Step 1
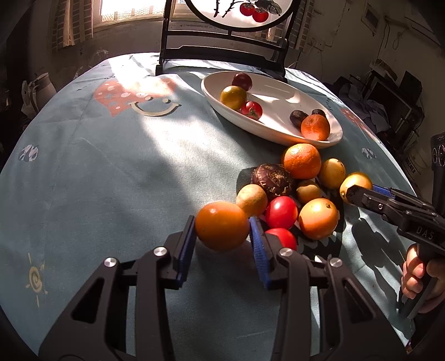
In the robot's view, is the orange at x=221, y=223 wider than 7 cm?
no
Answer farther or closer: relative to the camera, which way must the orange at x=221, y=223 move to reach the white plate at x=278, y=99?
farther
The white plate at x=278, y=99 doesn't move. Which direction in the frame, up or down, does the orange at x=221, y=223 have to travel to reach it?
up
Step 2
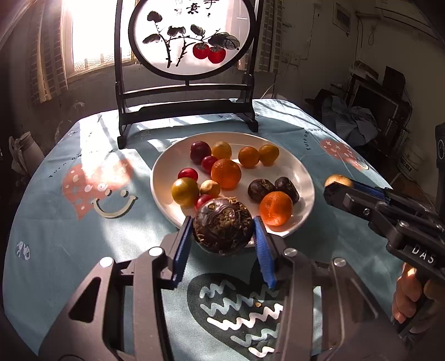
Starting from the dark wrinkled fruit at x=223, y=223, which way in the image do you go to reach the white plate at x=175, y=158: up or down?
up
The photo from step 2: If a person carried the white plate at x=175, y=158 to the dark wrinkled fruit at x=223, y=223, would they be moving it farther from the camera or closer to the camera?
closer
